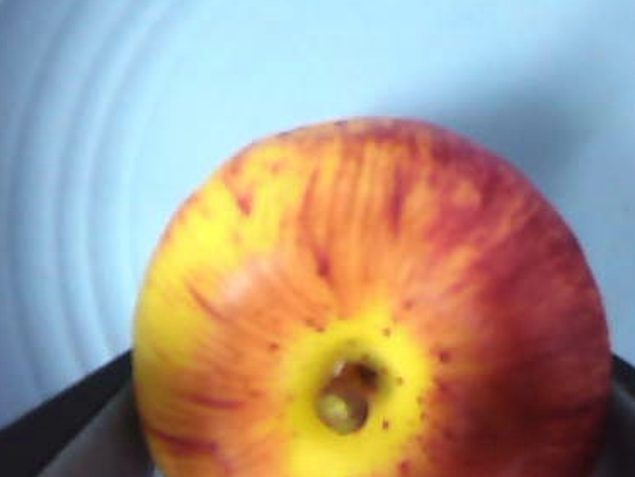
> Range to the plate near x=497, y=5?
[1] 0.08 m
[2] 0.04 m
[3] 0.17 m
3
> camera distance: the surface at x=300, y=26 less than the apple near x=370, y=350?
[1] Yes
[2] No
2
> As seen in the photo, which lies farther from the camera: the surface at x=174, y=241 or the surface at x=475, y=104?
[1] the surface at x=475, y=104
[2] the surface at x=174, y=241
1
